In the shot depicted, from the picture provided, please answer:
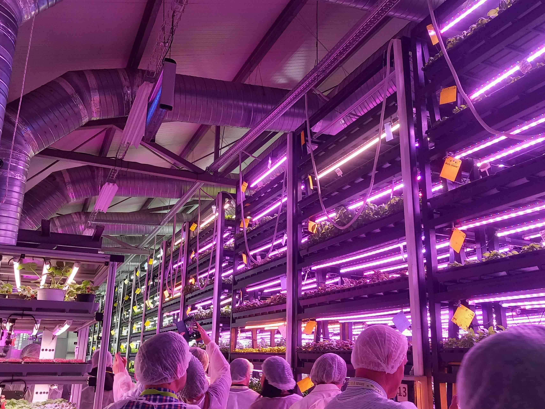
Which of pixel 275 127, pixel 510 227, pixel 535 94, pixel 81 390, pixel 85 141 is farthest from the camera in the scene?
pixel 85 141

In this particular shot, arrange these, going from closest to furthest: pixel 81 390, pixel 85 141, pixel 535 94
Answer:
pixel 535 94 → pixel 81 390 → pixel 85 141

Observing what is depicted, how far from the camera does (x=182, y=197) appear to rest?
1195 cm

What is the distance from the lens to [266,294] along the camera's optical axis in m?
9.62

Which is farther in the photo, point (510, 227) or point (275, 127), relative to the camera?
point (275, 127)

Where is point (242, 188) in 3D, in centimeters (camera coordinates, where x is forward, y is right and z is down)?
(904, -57, -31)

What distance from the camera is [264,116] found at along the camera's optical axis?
776 centimetres

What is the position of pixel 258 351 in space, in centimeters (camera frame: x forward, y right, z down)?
(743, -22, 228)

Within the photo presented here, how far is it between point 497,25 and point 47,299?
446 centimetres

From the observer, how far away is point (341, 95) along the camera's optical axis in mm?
6279

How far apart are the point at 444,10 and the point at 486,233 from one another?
2.18 metres

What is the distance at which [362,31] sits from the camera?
17.2 feet

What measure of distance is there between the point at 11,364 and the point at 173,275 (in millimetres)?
10693

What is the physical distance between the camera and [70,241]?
449cm

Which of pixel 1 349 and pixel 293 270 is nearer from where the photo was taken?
pixel 1 349

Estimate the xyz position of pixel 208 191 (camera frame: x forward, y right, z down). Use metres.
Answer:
(12.92, -1.73, -0.34)

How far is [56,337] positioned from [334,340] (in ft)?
11.5

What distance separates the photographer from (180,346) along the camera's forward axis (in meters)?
2.38

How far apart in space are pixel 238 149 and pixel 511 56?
518 centimetres

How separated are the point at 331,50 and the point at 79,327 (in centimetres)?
444

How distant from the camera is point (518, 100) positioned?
368cm

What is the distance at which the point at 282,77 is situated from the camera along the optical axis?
8.93m

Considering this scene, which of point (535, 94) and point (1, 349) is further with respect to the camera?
point (1, 349)
